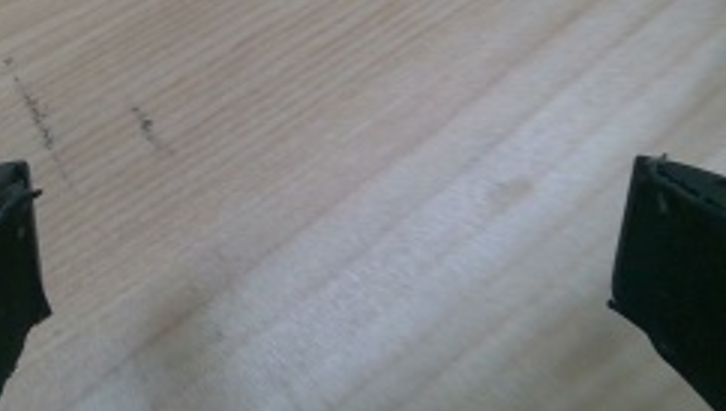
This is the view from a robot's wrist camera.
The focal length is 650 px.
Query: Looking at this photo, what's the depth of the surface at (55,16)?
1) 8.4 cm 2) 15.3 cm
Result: 2)
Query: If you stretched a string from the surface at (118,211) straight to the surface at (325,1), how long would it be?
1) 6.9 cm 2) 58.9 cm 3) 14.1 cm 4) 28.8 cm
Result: 1)
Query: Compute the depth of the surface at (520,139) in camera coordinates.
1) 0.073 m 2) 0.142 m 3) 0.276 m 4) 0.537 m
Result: 2)
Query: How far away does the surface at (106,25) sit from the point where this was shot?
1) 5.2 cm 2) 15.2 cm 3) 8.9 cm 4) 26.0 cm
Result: 2)
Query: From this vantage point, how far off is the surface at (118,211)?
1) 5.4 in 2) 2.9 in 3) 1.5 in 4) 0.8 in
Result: 1)
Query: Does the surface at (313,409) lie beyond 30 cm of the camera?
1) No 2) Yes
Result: 1)
